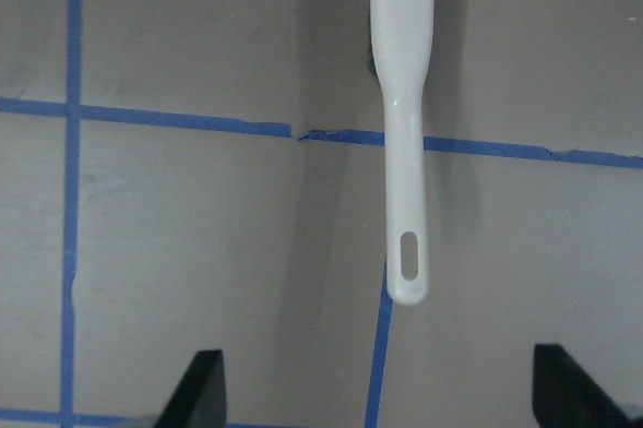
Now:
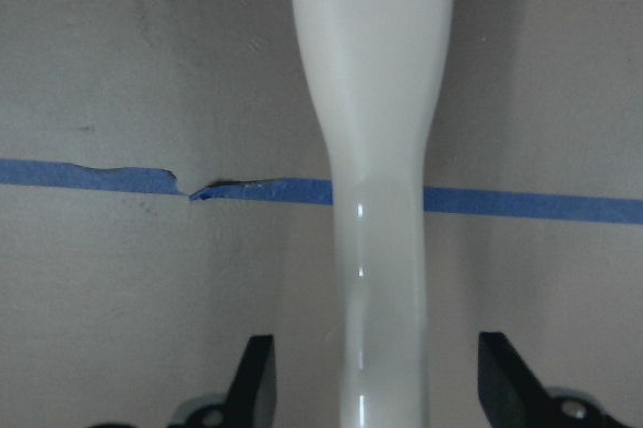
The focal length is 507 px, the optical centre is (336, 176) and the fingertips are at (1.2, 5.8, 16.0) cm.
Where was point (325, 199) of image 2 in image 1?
[367, 141]
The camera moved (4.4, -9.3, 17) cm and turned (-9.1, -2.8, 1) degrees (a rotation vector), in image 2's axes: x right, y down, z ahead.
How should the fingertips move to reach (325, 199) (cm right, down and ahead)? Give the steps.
Match in image 1: (367, 141)
Lens distortion: small
Corrected for the turn = (367, 141) rotated by (9.1, 2.8, -1) degrees = (392, 57)
Parallax in y = 57 − 199 = -142 px
Pixels from centre = 57 − 176 = -119 px
Depth = (focal length × move down − pixels from centre × move ahead) ÷ parallax = (507 × (-9.3) − (-119) × 17) ÷ (-142) = (-4715.1 − (-2023)) ÷ (-142) = -2692.1 ÷ (-142) = 19.0 cm
Right of the camera = (x − centre x) × depth ÷ focal length = (325 − 336) × 19.0 ÷ 507 = -0.4 cm
Down from the camera = (y − centre y) × depth ÷ focal length = (199 − 176) × 19.0 ÷ 507 = 0.9 cm
Offset = (right, down, depth) − fingertips = (-0.4, 0.9, 19.0) − (1.2, 5.8, 16.0) = (-1.6, -4.9, 3.0) cm
Between the fingers? no
